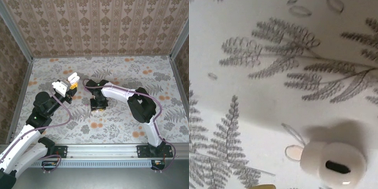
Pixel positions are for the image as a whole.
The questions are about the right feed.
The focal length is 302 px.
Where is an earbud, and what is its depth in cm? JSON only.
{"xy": [331, 163], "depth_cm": 10.6}
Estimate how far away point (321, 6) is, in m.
0.084
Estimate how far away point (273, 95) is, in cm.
10.1
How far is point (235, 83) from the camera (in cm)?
10.2
